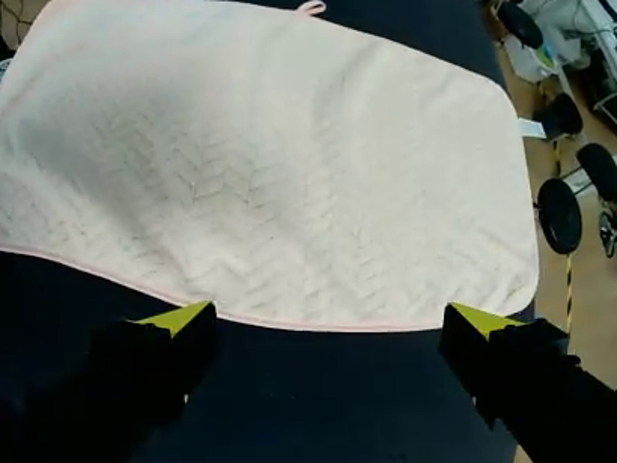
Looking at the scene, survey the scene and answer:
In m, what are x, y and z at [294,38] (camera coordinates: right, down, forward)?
(-0.020, -0.221, 0.316)

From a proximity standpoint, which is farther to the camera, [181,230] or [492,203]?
[492,203]

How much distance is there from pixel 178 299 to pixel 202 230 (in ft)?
0.20

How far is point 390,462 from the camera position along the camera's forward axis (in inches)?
10.03

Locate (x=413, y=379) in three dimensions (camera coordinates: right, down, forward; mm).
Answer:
(100, 149, 278)

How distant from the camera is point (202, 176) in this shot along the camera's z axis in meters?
0.27

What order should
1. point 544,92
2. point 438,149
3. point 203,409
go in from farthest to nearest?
point 544,92
point 438,149
point 203,409

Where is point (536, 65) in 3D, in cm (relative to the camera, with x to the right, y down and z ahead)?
(127.8, -91.5, 125.8)

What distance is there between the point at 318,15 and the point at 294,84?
0.12m

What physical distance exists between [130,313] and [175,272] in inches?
2.22

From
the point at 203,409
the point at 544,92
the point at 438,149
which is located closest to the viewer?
the point at 203,409

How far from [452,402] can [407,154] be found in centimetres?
28.0

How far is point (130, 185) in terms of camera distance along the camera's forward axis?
0.25 m

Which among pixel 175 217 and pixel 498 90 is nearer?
pixel 175 217

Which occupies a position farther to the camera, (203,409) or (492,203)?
(492,203)

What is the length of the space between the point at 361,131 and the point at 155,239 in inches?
9.02

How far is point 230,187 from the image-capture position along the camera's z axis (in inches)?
10.78

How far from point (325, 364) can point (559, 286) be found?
163.1 cm

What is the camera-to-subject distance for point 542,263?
125.1 centimetres

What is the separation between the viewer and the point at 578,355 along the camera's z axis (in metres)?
1.22

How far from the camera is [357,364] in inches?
10.62

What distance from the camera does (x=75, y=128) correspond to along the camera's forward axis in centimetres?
24.4

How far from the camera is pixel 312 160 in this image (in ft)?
0.98
